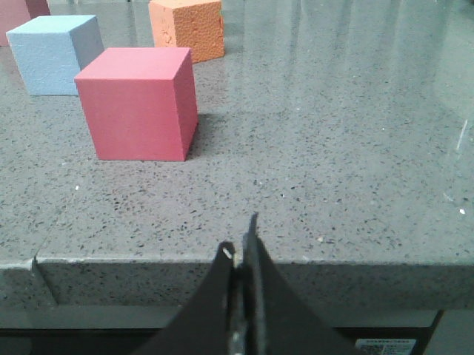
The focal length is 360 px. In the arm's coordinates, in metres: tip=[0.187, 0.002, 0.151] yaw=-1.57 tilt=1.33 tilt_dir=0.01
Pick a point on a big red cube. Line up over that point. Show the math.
Big red cube: pixel (137, 94)
Spot straight below the gripper: (252, 351)
Error right in the image ≈ -0.063 m
Error up in the image ≈ 0.134 m
Image right, in the arm's axes = (cos(yaw), sin(yaw)) = (cos(-1.57), sin(-1.57)) = (0.001, -1.000)
Image up, in the arm's axes = (-sin(yaw), cos(yaw)) = (1.000, 0.001)
Move = error right × image right + error up × image up = -0.063 × (0.001, -1.000) + 0.134 × (1.000, 0.001) = (0.134, 0.063) m
Goal = tip + move = (0.187, 0.002) + (0.134, 0.063) = (0.321, 0.065) m
Length of the move = √(0.134² + 0.063²) = 0.148 m
Lined up already (within 0.02 m)? 0.148 ≥ 0.02, so no
